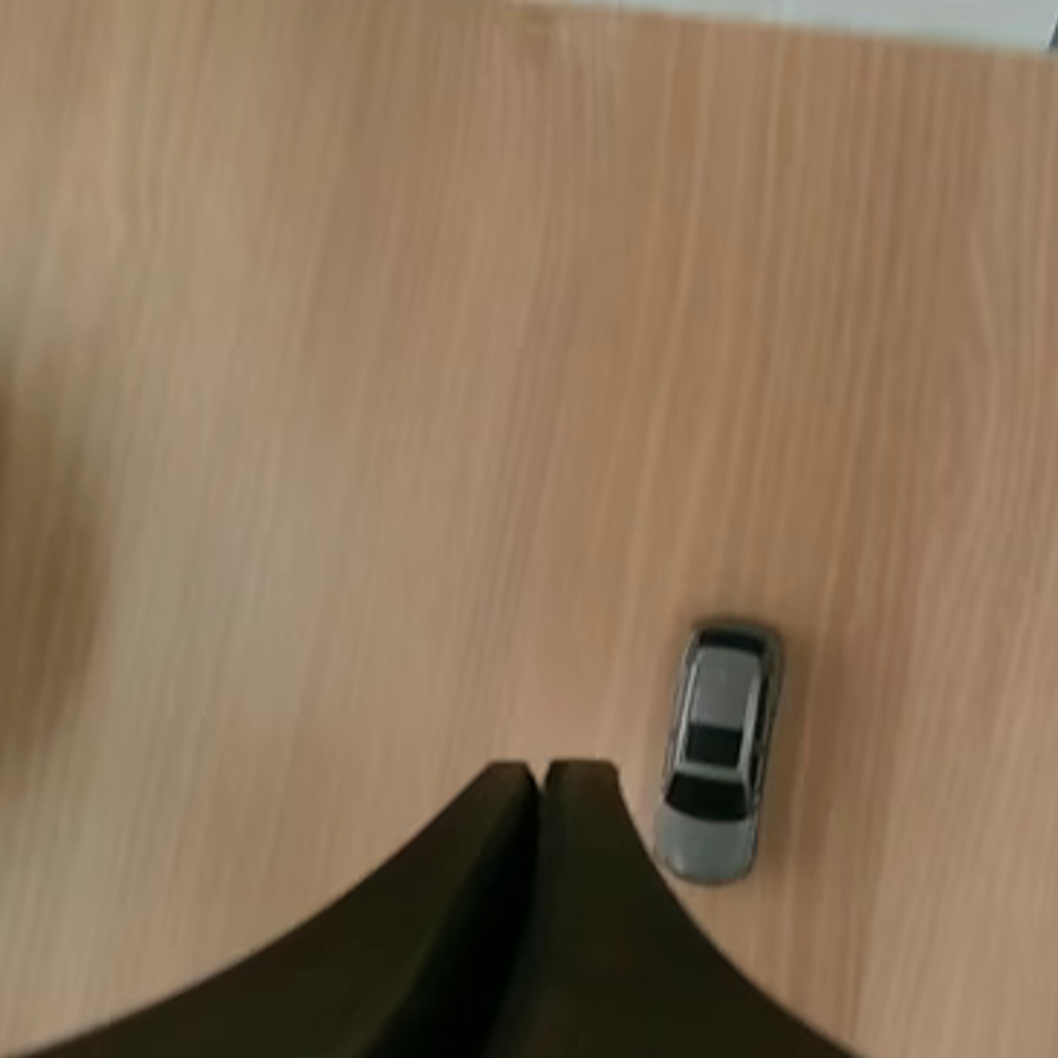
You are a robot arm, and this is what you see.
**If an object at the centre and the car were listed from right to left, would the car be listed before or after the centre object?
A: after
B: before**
B

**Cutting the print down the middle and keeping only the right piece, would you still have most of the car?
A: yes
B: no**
A

